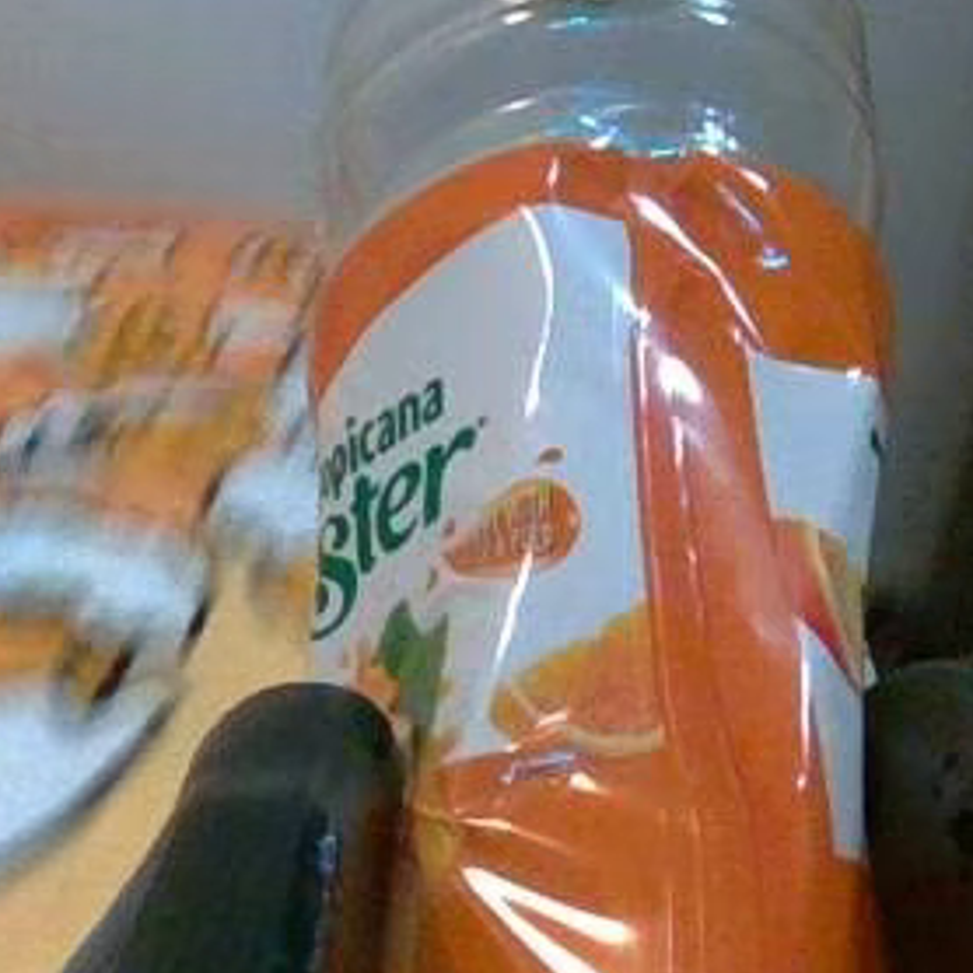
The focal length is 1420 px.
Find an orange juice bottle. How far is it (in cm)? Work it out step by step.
Position in the image: (607, 323)
Opposite edges: (313, 629), (858, 606)
Apparent size = sqrt((858 - 313)^2 + (629 - 606)^2) = 545 px
Real size ≈ 4.3 cm
Distance = focal length * real size / apparent size = 1420 * 4.3 / 545 = 11.2 cm
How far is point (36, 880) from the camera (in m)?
0.338
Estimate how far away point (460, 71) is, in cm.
12.6
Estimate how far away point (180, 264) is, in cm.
104.1
